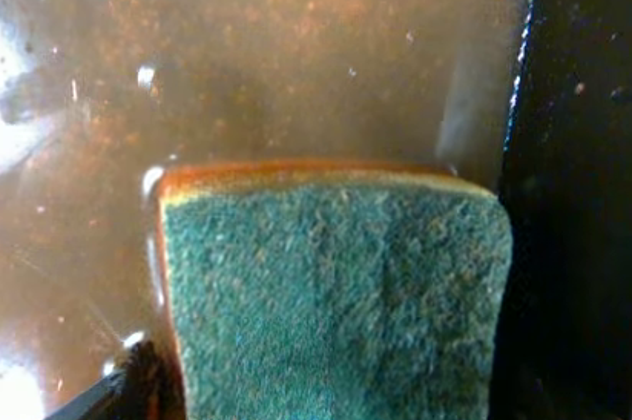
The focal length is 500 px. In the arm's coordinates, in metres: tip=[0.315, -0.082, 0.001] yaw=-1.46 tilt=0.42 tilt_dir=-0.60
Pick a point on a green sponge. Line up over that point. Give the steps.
Green sponge: at (339, 261)
Going straight down, the gripper lands at: (331, 378)
Gap right in the picture ≈ -0.001 m
Gap up in the picture ≈ 0.025 m
Picture right, in the arm's axes = (cos(yaw), sin(yaw)) = (cos(-1.46), sin(-1.46)) = (0.111, -0.994)
Picture up, in the arm's axes = (-sin(yaw), cos(yaw)) = (0.994, 0.111)
Move = gap right · picture right + gap up · picture up = -0.001 · (0.111, -0.994) + 0.025 · (0.994, 0.111) = (0.025, 0.004) m
Target = tip + move = (0.315, -0.082) + (0.025, 0.004) = (0.340, -0.078) m
Distance to move = √(0.025² + 0.004²) = 0.025 m
Lined up to begin with (within 0.02 m)? 0.025 ≥ 0.02, so no
